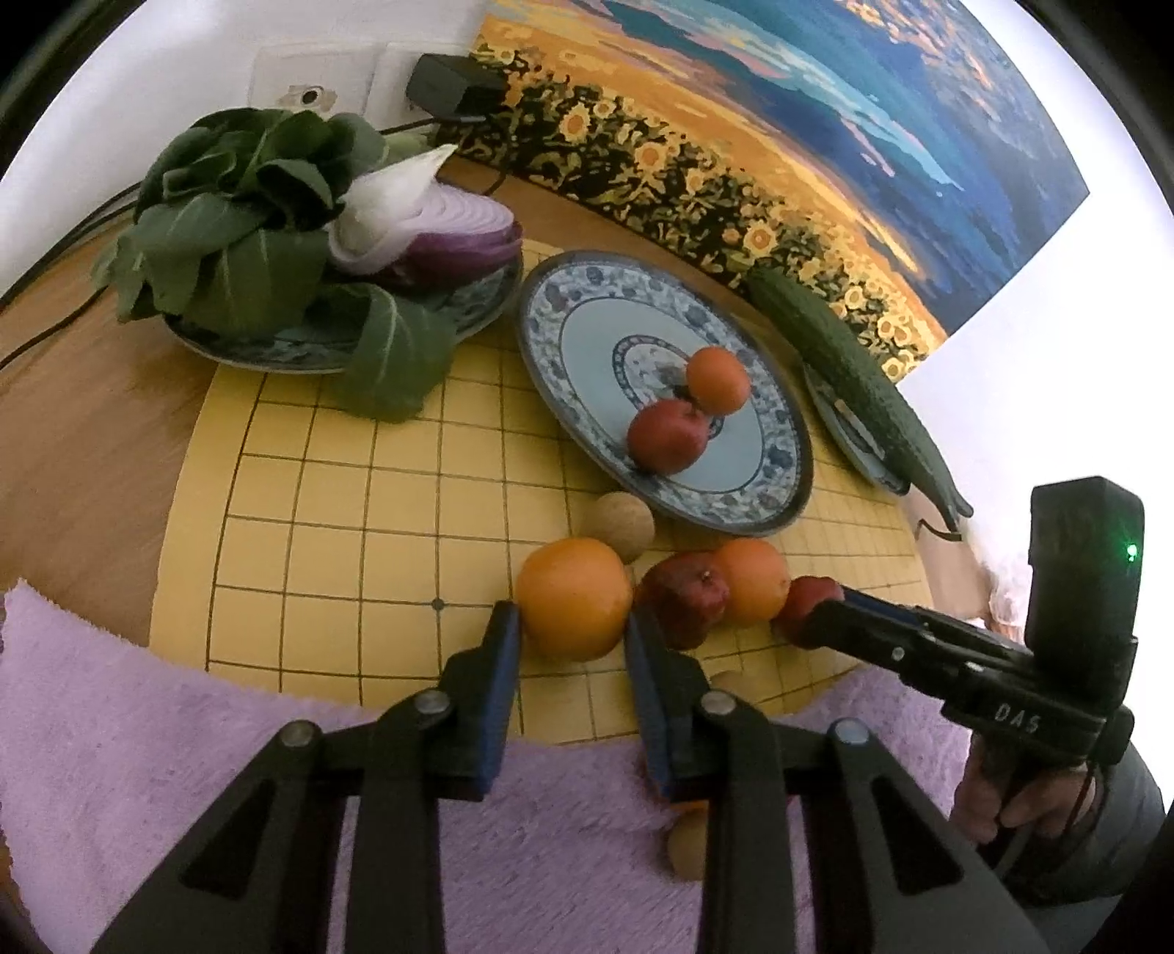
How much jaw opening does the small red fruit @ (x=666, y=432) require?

3.0 centimetres

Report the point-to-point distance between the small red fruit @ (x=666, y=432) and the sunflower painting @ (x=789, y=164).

27.4 centimetres

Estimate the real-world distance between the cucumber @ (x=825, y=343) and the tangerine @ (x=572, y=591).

26.9 centimetres

